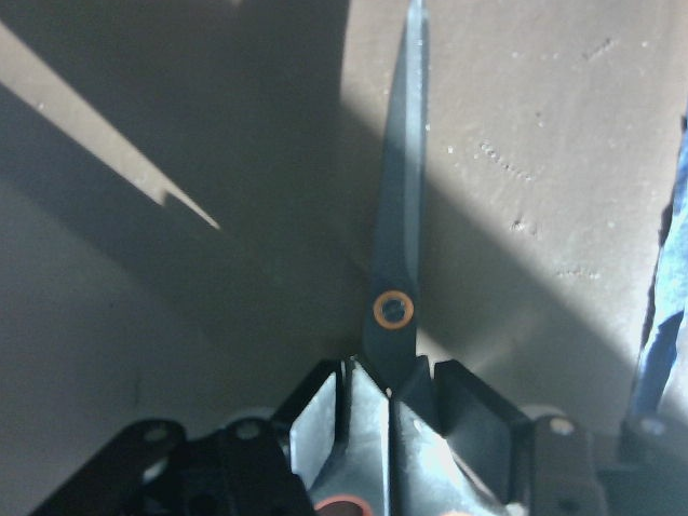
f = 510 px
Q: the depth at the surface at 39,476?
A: 0.159 metres or so.
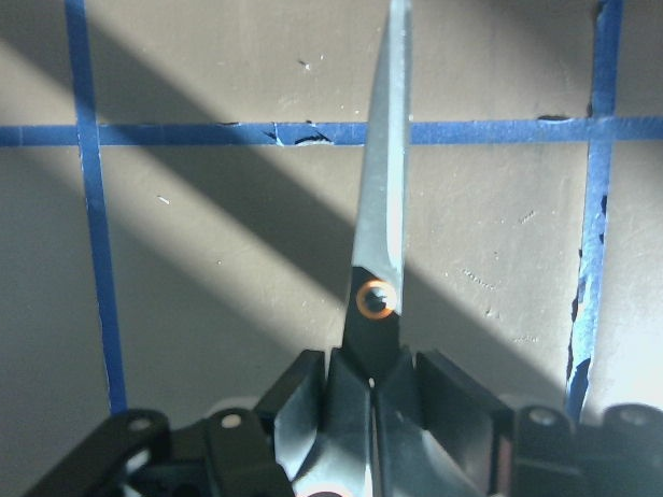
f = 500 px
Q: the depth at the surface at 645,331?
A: 0.236 metres or so.
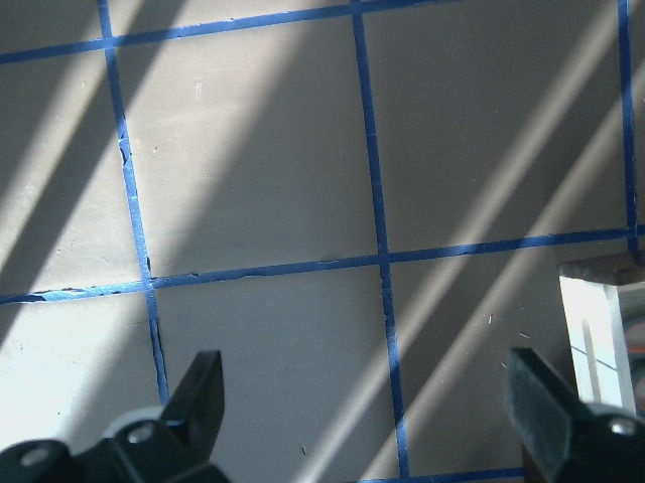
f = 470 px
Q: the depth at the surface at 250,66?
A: 0.441 metres or so.
